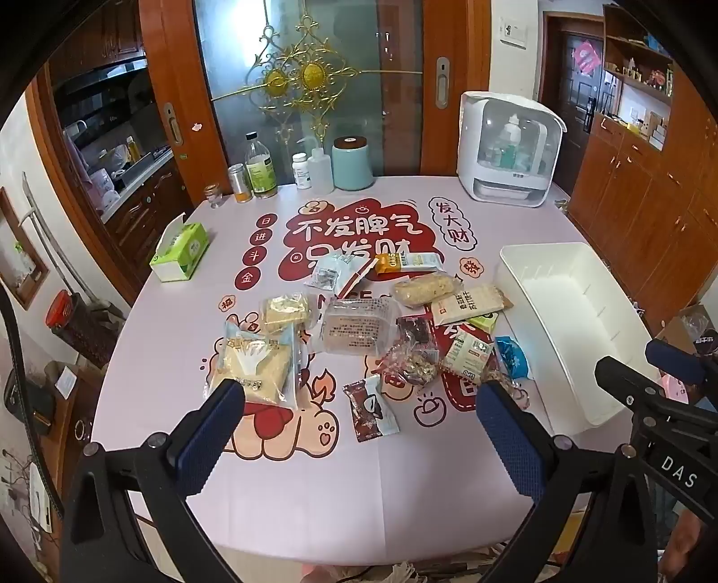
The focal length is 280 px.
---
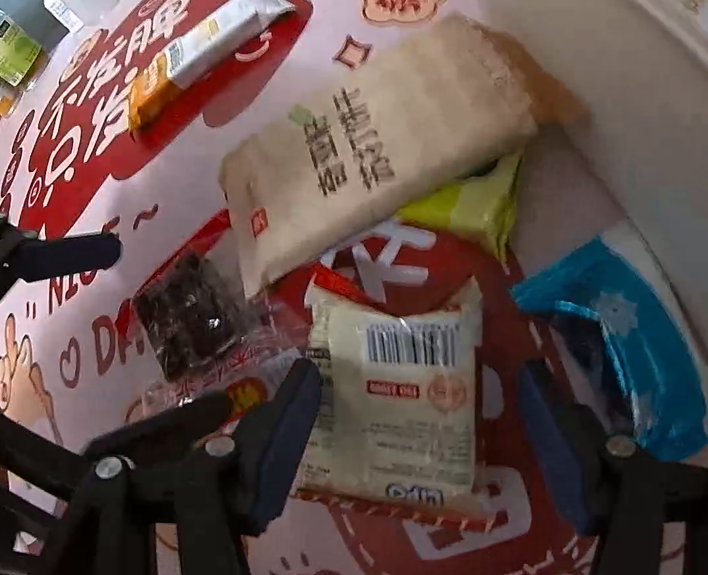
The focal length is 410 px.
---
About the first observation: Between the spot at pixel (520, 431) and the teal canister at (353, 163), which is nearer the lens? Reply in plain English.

Between the teal canister at (353, 163) and the spot at pixel (520, 431), the lens is nearest to the spot at pixel (520, 431).

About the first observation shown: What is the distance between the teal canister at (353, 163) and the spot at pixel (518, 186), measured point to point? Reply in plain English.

In the real scene, the teal canister at (353, 163) and the spot at pixel (518, 186) are separated by 43.3 cm, point to point.

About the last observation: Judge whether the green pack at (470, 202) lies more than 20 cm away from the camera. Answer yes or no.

no

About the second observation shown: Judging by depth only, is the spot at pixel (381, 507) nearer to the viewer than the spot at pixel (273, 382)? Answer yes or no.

yes

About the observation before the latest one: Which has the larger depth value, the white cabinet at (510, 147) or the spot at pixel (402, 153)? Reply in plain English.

Comparing the spot at pixel (402, 153) and the white cabinet at (510, 147), the more distant object is the spot at pixel (402, 153).

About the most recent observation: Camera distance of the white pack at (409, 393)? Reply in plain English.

Looking through the camera, the white pack at (409, 393) is about 11.1 cm away.

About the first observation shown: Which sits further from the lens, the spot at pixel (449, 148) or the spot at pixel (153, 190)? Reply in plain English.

Of the spot at pixel (153, 190) and the spot at pixel (449, 148), the one with the larger depth is the spot at pixel (153, 190).

